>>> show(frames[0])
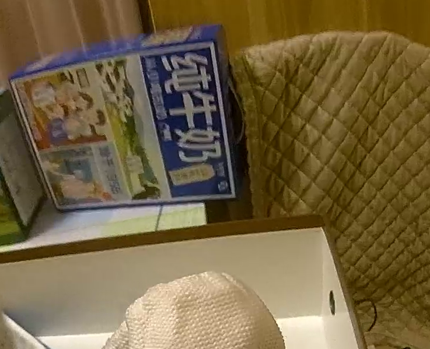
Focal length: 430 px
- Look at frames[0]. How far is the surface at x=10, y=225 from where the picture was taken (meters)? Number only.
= 0.565
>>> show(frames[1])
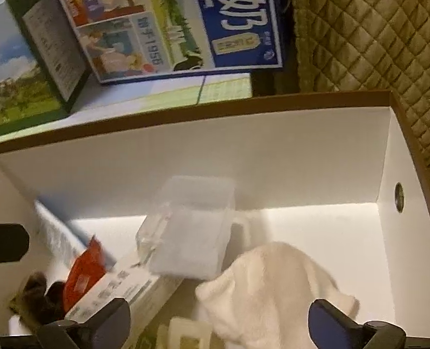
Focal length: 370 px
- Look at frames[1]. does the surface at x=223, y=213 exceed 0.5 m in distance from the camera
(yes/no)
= No.
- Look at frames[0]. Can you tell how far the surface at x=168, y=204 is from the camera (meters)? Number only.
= 0.606
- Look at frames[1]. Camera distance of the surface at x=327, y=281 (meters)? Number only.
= 0.245
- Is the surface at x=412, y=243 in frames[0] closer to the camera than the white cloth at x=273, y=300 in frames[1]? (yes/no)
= No.
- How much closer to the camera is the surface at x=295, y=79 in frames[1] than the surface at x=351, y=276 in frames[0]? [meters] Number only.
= 0.194
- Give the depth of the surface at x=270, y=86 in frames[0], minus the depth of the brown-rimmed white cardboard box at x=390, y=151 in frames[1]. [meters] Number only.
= 0.328
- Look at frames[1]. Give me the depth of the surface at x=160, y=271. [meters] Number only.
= 0.248
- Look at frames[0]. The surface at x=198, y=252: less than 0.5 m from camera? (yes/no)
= Yes.
